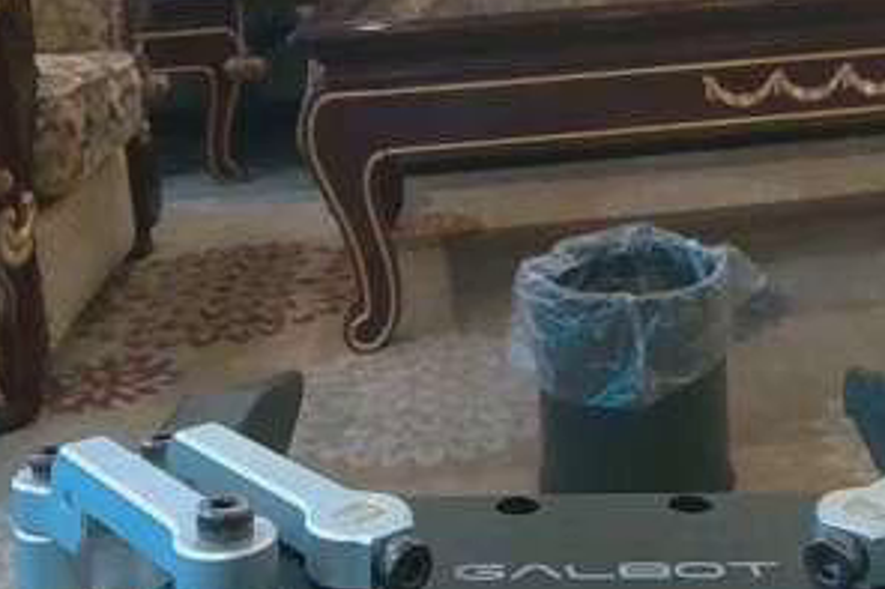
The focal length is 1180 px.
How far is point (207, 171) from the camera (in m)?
3.204
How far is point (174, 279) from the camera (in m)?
2.284
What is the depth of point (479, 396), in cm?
164.5
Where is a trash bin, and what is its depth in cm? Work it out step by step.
Pixel: (626, 309)
Endpoints: (530, 358), (725, 358)
Size in pixels = 725 - 530 = 195 px
True size ≈ 20.9 cm
Depth = focal length * true size / size in pixels = 1180 * 20.9 / 195 = 126.5 cm
